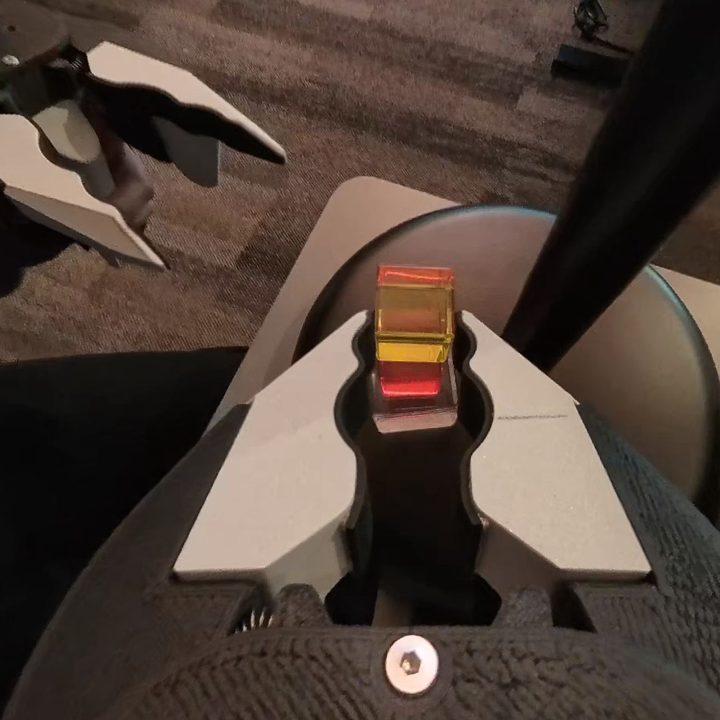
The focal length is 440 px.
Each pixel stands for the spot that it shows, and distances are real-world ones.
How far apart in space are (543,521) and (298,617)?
38 mm

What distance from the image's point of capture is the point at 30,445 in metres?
0.409

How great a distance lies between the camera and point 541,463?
77 millimetres

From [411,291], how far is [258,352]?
6.63 inches

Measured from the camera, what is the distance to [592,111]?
1191 mm

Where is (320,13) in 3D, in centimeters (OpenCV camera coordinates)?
(-11.1, -108.8, 141.6)

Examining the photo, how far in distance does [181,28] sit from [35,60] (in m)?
1.549

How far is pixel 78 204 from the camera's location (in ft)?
0.616

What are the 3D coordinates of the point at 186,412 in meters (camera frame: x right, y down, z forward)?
(-0.161, 0.051, 0.453)

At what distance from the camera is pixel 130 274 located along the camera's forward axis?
1144 millimetres

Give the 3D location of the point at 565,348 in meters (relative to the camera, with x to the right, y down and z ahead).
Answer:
(0.080, -0.004, 0.162)

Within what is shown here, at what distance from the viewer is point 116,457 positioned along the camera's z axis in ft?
1.394

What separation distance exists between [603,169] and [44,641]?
12.5 cm

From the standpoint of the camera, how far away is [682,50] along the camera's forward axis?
0.213 feet

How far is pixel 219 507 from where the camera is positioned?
0.077m

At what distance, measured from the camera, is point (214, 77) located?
53.28 inches

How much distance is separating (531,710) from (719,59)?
9.3cm

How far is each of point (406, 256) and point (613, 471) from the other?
20.4 cm
